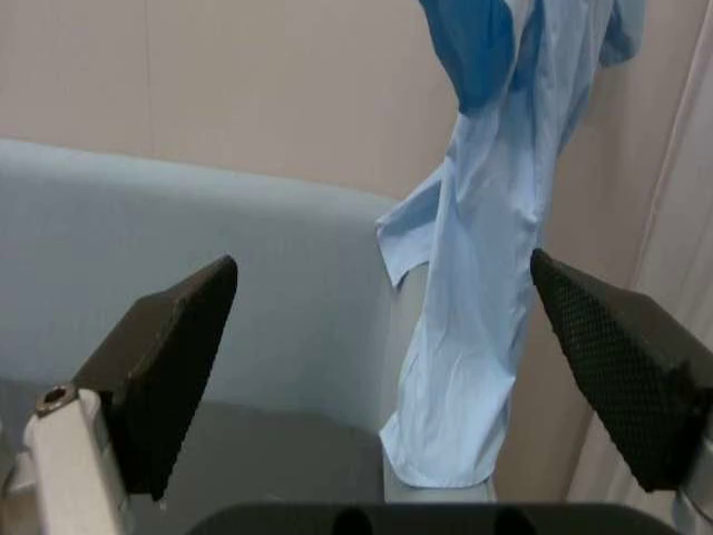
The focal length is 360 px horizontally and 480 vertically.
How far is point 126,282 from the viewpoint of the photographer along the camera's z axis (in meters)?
0.761

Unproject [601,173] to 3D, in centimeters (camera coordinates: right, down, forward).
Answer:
(52.3, -15.2, 75.6)

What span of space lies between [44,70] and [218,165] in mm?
392

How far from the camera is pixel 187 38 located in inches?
29.36

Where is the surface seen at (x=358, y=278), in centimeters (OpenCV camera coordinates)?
(1.1, 1.2, 73.3)

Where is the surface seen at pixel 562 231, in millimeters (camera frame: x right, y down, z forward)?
(459, -63, 790)

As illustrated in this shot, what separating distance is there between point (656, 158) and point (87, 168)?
1.166 metres

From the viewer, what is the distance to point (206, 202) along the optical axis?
2.387 ft

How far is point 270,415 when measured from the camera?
803 millimetres

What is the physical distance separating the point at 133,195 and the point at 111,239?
86 mm

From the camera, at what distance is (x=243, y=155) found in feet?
2.620

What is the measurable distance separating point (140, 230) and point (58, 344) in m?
0.300

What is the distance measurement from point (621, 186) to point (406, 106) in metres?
0.472

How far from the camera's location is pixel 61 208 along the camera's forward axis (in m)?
0.733

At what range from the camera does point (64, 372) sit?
2.662ft

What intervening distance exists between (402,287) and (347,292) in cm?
13.0

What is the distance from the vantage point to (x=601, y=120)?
28.88 inches

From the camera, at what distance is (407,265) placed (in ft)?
2.174
